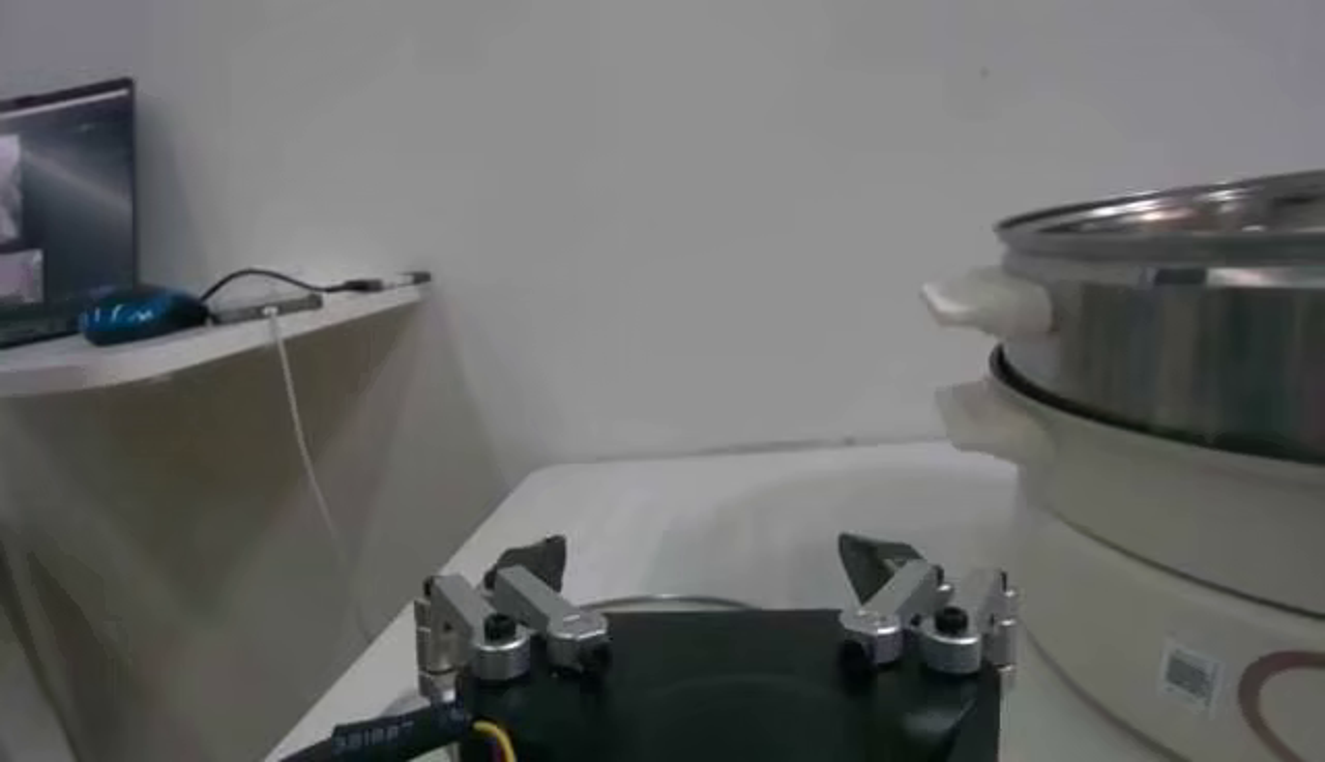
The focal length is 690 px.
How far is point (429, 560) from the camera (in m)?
0.828
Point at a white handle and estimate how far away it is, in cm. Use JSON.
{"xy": [986, 301], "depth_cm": 30.1}
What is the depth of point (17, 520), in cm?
93.6
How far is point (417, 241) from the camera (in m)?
0.718
